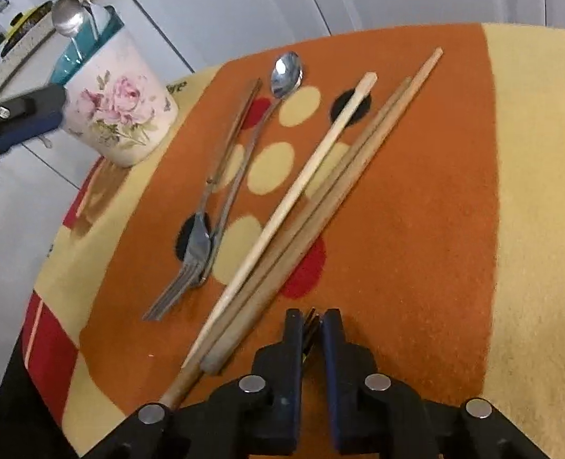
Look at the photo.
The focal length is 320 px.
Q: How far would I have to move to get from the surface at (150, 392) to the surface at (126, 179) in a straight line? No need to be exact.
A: About 21 cm
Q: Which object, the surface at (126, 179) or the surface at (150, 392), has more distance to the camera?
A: The surface at (126, 179)
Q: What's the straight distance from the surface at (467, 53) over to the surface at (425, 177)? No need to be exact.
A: About 11 cm
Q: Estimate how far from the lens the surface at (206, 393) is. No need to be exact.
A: About 14 cm
